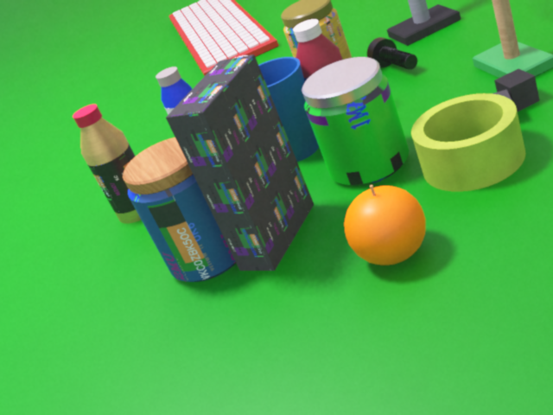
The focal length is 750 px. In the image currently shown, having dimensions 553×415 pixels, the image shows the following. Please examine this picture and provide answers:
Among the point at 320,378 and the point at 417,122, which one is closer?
the point at 320,378

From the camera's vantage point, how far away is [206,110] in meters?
0.629

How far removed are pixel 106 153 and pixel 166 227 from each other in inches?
7.44

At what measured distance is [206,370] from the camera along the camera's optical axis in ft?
2.062

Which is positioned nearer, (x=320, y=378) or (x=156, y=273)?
(x=320, y=378)

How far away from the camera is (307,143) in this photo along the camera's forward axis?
34.06 inches

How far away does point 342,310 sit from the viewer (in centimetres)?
62.9

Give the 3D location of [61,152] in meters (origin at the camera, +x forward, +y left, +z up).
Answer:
(1.176, 0.336, 0.086)

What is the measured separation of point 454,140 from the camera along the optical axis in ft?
2.534

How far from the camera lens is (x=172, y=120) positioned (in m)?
0.643

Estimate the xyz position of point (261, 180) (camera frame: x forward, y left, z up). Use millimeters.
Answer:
(697, 14, 25)

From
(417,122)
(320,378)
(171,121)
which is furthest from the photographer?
(417,122)

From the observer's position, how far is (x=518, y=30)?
3.128 feet

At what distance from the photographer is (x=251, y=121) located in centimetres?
68.7

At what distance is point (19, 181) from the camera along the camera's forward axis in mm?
1139

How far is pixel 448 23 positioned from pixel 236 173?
518 mm

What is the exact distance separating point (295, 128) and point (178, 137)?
0.737 ft

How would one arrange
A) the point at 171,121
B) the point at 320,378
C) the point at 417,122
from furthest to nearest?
1. the point at 417,122
2. the point at 171,121
3. the point at 320,378

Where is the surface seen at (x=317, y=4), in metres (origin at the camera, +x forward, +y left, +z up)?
(0.954, -0.052, 0.257)

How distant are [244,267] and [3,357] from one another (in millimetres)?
262

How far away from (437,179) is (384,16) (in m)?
0.519

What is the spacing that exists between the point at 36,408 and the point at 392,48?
2.005 feet

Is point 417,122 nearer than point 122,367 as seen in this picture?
No
